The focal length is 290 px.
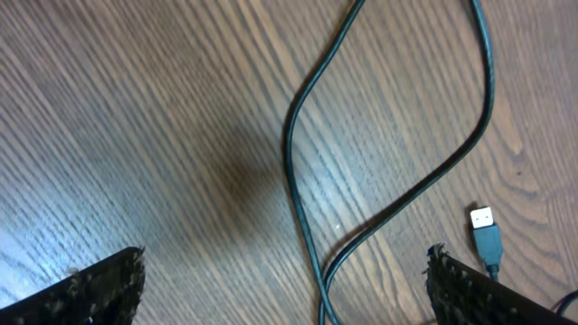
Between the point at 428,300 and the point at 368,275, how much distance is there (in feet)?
0.177

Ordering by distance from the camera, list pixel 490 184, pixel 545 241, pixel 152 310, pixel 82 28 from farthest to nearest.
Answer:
pixel 545 241 → pixel 490 184 → pixel 152 310 → pixel 82 28

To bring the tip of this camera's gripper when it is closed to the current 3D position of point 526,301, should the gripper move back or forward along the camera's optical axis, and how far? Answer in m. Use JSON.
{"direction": "back", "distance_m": 0.032}

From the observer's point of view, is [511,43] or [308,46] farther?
[511,43]

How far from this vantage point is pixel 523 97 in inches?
7.98

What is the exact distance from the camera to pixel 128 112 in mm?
143

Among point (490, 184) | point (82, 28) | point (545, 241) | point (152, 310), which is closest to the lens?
point (82, 28)

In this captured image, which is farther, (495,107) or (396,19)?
(495,107)

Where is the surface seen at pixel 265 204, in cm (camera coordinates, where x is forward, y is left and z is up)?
(16.6, 1.4, -2.3)

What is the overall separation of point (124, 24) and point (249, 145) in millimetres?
83

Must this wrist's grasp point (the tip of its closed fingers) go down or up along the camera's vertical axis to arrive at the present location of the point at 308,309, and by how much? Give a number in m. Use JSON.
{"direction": "down", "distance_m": 0.057}

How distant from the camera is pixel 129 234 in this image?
0.494 feet

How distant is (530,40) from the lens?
0.198 m

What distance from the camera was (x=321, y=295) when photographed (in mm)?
180

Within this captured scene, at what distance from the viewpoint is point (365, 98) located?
17.3 centimetres

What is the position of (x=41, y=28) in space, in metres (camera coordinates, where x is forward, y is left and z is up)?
(0.130, 0.111, 0.060)

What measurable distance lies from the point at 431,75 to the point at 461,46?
1.15 inches

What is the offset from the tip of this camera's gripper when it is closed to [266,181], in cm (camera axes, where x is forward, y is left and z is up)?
(7.0, 1.2, 2.3)

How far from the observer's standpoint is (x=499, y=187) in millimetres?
208

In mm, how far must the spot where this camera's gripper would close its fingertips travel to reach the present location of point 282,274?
86

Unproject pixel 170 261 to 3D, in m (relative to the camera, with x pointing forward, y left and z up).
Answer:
(0.157, 0.064, -0.053)

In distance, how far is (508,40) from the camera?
7.60 inches

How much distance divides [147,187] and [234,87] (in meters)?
0.068

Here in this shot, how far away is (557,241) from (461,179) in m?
0.112

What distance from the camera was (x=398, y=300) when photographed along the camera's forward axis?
7.81 inches

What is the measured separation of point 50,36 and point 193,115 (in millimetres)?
70

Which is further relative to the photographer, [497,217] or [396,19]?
[497,217]
